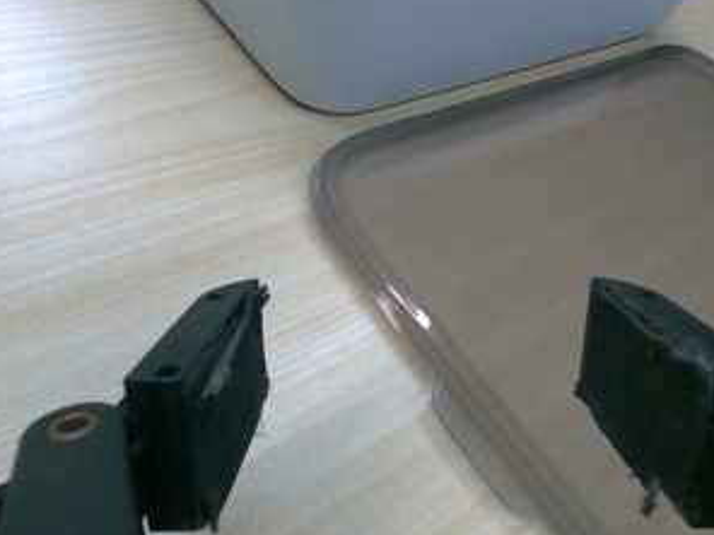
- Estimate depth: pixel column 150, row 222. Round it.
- 17 cm
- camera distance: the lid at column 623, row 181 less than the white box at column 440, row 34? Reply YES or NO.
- NO
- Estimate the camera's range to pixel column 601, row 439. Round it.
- 16 cm
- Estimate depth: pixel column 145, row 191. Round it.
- 18 cm
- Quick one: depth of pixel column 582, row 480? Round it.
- 15 cm
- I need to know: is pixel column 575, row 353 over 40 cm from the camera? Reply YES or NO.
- NO
